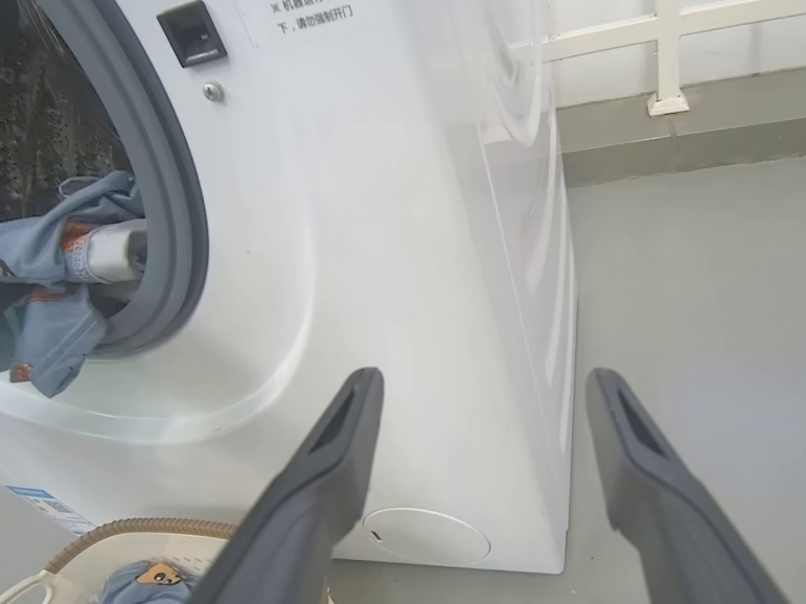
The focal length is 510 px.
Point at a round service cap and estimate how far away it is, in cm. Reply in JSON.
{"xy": [428, 537], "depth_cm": 40.8}
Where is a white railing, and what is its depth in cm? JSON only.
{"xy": [667, 20], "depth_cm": 82.8}
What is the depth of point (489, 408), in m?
0.289
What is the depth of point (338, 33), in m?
0.174
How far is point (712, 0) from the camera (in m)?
0.846
